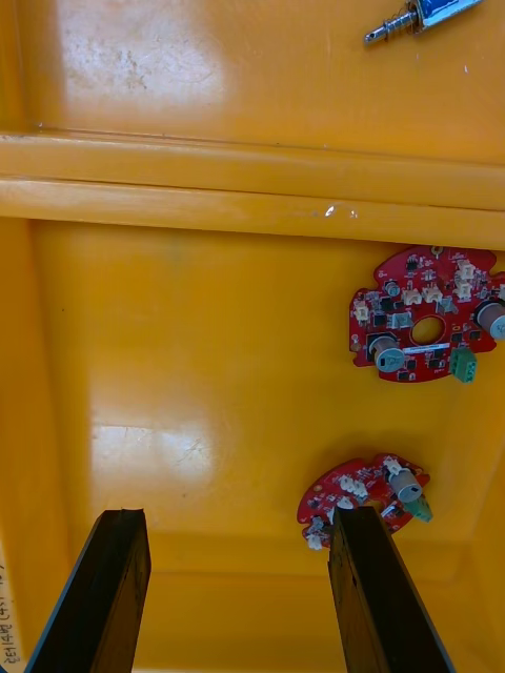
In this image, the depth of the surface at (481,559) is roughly 0.298 m.
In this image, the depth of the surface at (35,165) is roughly 0.154 m.
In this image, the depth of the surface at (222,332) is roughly 0.246 m.
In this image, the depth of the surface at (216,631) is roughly 0.287 m.
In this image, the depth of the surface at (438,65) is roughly 0.198 m.
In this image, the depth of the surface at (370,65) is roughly 0.198 m.
